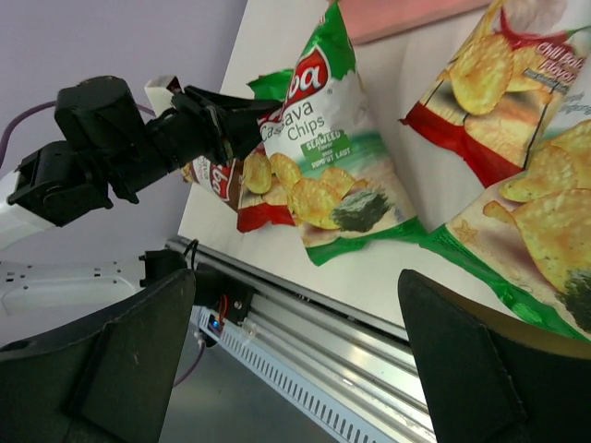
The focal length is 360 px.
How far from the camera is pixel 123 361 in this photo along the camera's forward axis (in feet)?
0.29

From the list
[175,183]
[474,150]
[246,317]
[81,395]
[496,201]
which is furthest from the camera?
[175,183]

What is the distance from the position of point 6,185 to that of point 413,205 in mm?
444

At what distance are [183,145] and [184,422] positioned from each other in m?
0.53

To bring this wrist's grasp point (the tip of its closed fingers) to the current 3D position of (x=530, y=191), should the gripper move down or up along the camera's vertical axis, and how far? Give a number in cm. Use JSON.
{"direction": "up", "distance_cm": 4.2}

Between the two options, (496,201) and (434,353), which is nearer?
(434,353)

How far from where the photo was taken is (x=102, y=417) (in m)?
0.08

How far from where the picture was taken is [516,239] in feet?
0.83

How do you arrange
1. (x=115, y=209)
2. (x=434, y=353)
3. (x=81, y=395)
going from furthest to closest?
1. (x=115, y=209)
2. (x=434, y=353)
3. (x=81, y=395)

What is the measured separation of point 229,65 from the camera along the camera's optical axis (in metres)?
0.88

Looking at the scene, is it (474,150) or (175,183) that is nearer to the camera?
(474,150)

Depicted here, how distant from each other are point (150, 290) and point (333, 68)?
12.98 inches

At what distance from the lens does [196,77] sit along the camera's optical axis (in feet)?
2.93

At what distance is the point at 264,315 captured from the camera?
57.1 centimetres

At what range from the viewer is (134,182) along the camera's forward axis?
0.39 metres

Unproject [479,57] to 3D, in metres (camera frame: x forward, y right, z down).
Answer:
(0.318, 0.160, -0.149)

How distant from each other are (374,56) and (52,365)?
55.4 cm

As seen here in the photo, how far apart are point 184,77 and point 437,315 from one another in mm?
916

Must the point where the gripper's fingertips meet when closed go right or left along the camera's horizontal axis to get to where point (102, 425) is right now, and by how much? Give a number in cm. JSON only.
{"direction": "left", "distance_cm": 4.2}

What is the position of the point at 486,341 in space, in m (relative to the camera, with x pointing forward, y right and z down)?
(0.078, 0.041, 0.026)

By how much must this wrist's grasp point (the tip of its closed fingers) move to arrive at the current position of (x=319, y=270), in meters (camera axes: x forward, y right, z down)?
(0.354, 0.029, 0.044)

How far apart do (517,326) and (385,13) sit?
0.52 m

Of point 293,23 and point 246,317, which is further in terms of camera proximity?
point 293,23

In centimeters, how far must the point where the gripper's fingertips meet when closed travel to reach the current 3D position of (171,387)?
6.1

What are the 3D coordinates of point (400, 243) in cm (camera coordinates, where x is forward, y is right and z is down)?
(42.0, 11.8, 2.1)

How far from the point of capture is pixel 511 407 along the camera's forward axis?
0.228ft

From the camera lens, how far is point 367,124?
393 mm
